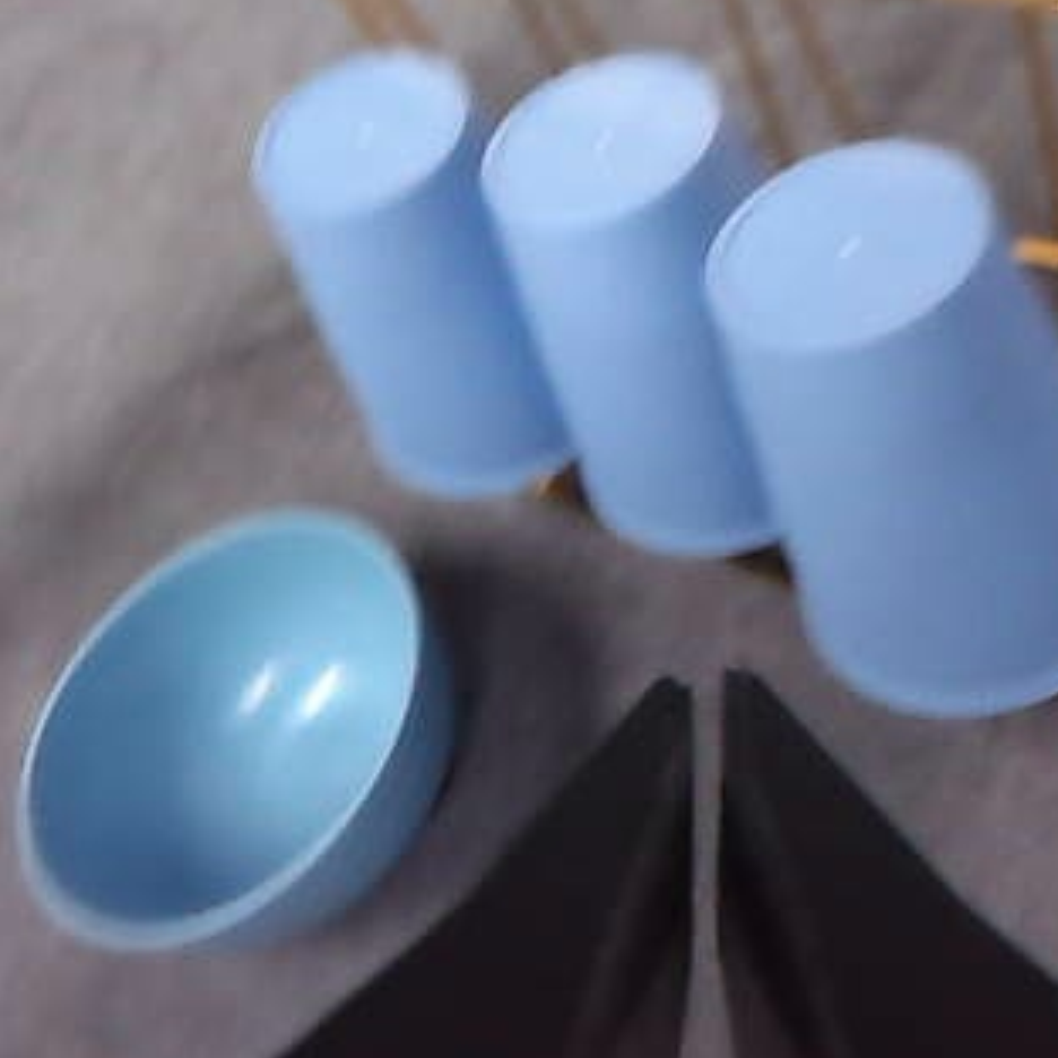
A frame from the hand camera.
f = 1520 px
- To slide the cup away from the centre of the photo, which side of it should I push, right or left?
- Left.
- Does hugging the left side of the frame give less or more clearance from the cup than hugging the right side?
- More.
